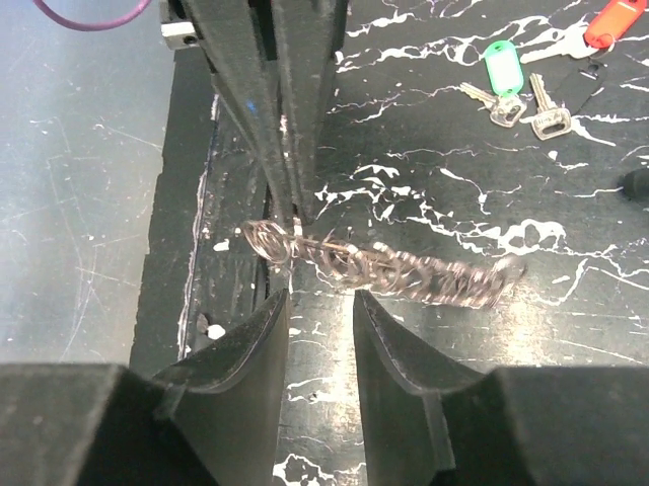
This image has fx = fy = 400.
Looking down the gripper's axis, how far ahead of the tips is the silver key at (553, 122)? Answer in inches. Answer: 6.9 inches.
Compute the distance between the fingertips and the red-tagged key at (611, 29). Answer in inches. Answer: 12.1 inches.
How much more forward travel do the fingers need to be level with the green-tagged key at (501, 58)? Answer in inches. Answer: 9.1 inches.
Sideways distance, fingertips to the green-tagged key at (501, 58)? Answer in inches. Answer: Right 5.5 inches.
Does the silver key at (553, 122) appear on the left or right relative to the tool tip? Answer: Right.
